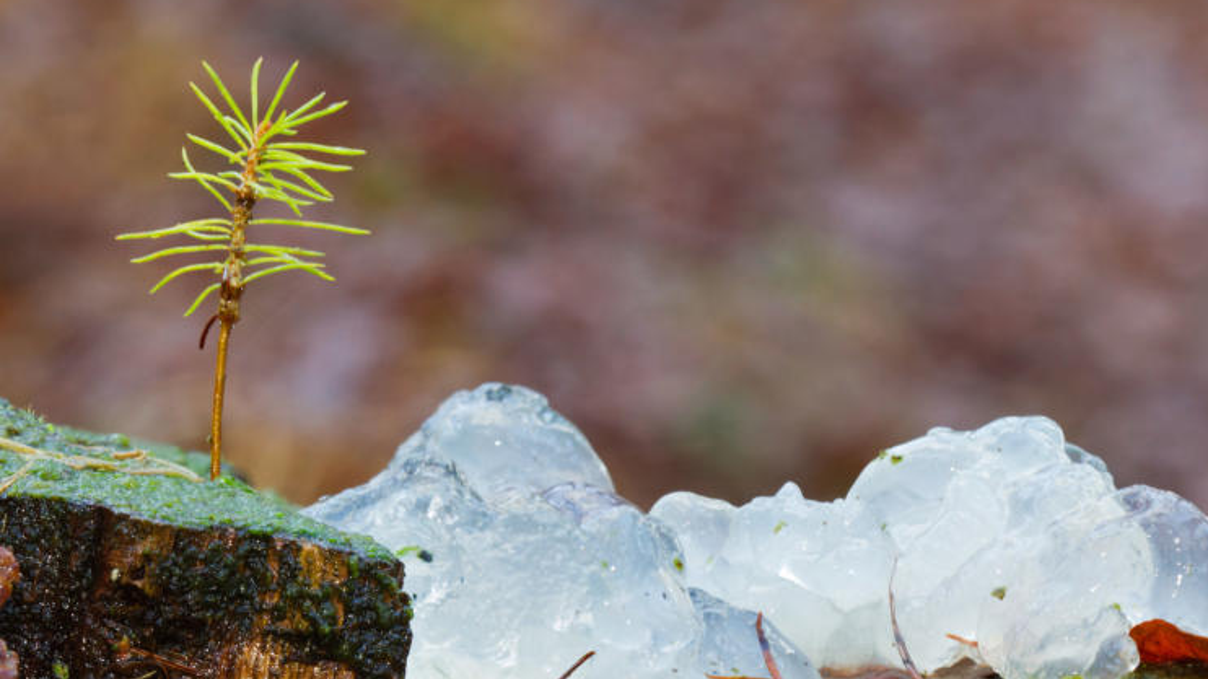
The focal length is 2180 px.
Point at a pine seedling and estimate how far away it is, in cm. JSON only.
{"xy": [240, 196], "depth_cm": 23.7}
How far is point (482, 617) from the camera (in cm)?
26.7
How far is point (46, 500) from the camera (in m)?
0.217
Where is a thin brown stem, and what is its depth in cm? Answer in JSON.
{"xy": [231, 292], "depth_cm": 23.8}
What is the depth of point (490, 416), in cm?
30.4
